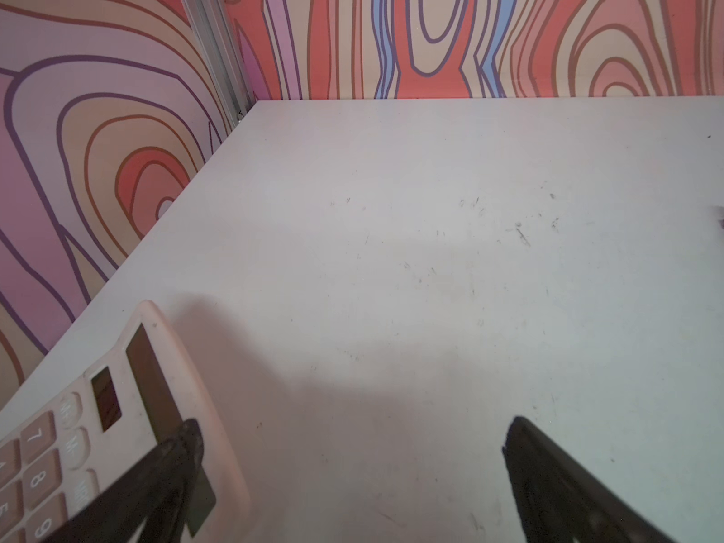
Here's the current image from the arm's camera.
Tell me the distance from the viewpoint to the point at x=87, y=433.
About 5.6 inches from the camera.
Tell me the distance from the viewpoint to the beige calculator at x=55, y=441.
About 5.7 inches from the camera.
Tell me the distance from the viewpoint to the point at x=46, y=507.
About 5.1 inches from the camera.
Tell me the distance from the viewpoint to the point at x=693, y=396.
About 6.1 inches from the camera.
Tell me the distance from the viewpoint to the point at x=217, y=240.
About 10.0 inches from the camera.
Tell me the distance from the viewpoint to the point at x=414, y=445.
About 6.0 inches from the camera.
